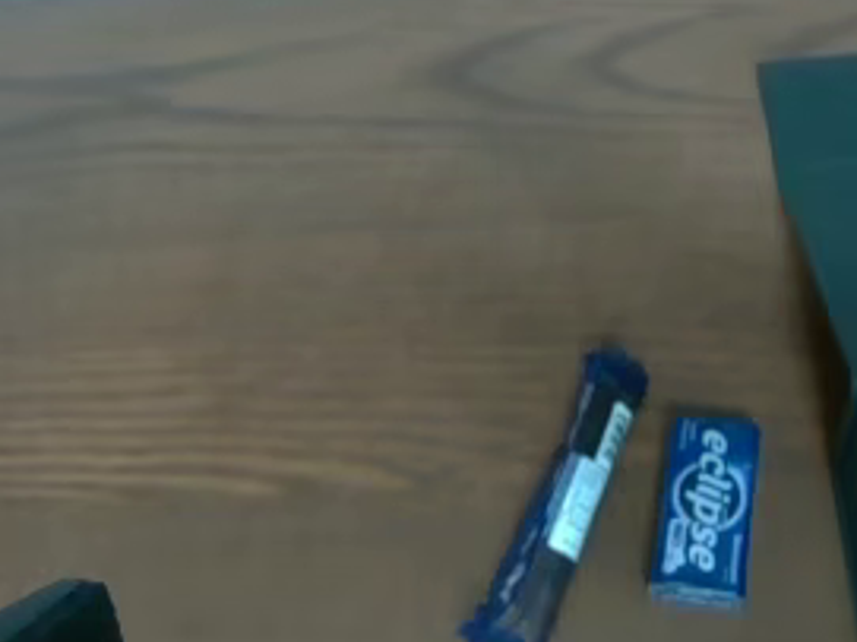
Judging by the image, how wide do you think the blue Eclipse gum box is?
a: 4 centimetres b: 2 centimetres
a
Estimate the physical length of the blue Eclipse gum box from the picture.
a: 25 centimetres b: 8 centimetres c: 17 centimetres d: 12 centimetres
b
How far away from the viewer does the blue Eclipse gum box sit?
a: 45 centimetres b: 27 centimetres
a
